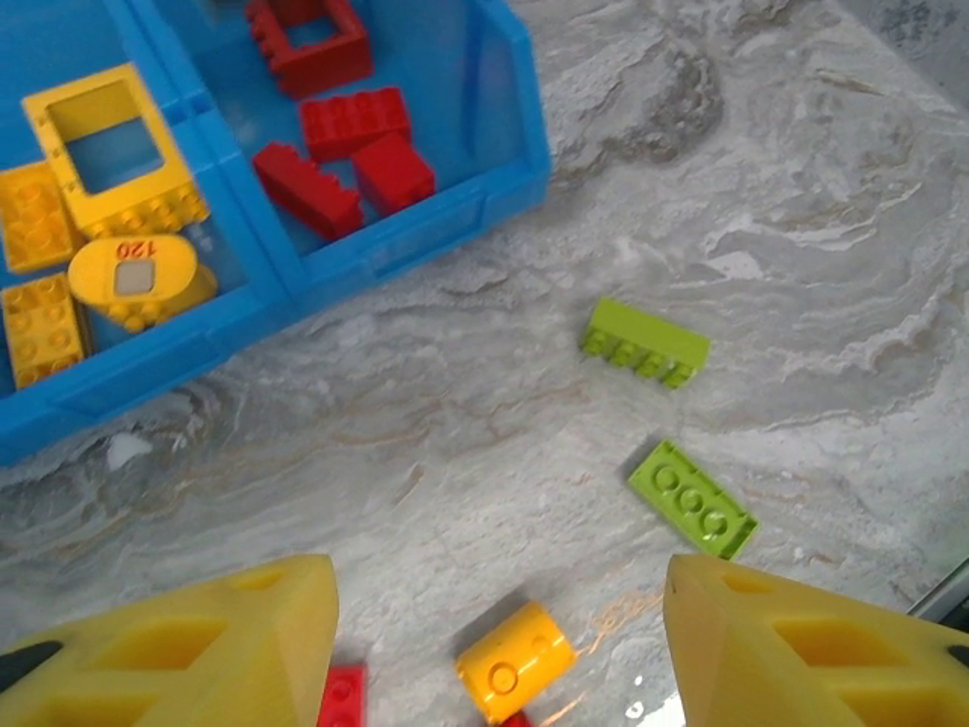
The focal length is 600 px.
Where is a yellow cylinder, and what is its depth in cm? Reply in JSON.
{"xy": [526, 652], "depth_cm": 25.8}
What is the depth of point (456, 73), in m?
0.34
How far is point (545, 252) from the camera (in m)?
0.36
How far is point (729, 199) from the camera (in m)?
0.38
